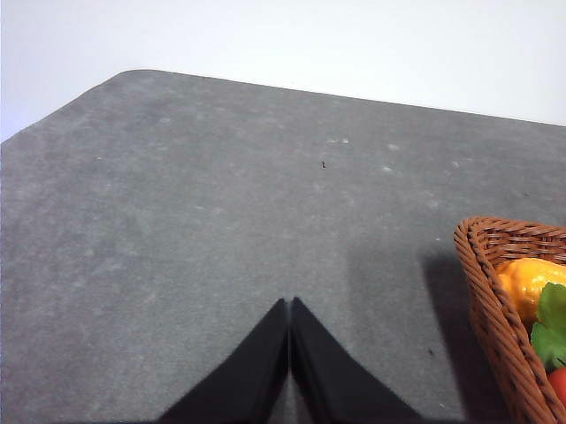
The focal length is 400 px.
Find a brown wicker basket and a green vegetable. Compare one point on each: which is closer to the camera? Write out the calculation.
Brown wicker basket: at (492, 238), depth: about 29.4 cm
Green vegetable: at (549, 331), depth: about 22.3 cm
Depths: 22.3 < 29.4
Answer: green vegetable
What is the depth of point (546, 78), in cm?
70.1
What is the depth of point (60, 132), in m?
0.474
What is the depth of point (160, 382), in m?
0.229
